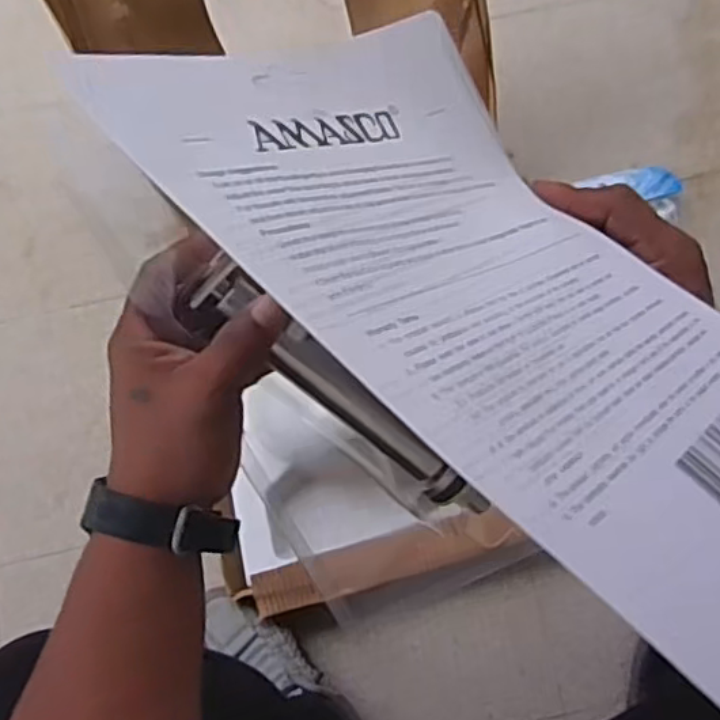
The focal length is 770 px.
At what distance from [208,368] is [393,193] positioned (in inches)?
5.05

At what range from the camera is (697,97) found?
104.7 centimetres

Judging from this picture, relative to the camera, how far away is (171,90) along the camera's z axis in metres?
0.325

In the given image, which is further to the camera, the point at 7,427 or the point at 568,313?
the point at 7,427

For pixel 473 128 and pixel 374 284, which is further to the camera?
pixel 473 128

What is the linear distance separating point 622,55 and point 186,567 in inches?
37.75

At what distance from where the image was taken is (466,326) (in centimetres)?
27.7

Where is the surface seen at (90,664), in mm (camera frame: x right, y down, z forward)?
(-123, 143, 371)

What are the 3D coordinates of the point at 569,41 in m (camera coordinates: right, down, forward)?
(0.295, -0.439, 1.082)

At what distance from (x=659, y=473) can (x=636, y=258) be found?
153 mm

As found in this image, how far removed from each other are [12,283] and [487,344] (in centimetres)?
93.9

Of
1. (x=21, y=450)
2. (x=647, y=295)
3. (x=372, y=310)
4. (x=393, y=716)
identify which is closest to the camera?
(x=372, y=310)

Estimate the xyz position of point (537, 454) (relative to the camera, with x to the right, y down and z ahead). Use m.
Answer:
(0.056, 0.030, 0.236)

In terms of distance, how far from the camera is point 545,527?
212mm

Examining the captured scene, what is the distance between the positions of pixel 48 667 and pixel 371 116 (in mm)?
299

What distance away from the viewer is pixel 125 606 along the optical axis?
382 mm

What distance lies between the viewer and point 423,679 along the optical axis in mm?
842

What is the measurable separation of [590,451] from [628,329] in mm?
89

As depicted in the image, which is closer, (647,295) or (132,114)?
(132,114)

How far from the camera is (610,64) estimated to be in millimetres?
1067

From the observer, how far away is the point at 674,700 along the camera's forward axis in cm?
56.7

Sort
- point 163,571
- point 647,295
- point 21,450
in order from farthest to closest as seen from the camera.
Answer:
point 21,450, point 163,571, point 647,295

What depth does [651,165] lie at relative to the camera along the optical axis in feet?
3.356
